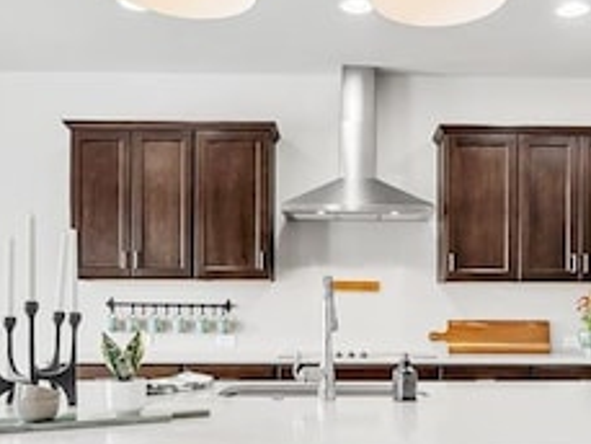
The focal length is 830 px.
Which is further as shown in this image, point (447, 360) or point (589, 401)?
point (447, 360)

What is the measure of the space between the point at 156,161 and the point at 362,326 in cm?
162

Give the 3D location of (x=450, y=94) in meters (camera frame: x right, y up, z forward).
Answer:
(1.01, 0.80, 5.38)

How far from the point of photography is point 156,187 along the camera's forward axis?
16.6 ft

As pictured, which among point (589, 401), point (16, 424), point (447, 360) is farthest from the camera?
point (447, 360)

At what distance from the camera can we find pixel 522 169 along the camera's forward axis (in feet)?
16.2

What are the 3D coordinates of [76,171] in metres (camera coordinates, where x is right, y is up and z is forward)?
(-1.28, 0.28, 5.10)

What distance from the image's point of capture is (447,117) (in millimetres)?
5369

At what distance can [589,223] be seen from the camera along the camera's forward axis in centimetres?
490

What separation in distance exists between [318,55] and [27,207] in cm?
210

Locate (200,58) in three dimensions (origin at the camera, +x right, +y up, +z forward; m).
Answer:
(-0.55, 0.96, 5.15)

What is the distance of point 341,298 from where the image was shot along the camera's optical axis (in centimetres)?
528

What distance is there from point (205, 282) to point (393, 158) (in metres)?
1.44

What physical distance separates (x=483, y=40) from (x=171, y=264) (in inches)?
87.0

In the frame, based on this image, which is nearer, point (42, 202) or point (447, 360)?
point (447, 360)

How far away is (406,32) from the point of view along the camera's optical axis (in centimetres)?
454

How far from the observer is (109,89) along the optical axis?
5.53 meters

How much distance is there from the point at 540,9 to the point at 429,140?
4.51 ft

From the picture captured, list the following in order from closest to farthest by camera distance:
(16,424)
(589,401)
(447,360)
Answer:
(16,424) → (589,401) → (447,360)

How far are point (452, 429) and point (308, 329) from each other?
11.2 feet

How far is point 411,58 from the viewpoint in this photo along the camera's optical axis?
5.01 metres

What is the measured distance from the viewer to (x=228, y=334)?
208 inches

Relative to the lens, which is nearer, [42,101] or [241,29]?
[241,29]
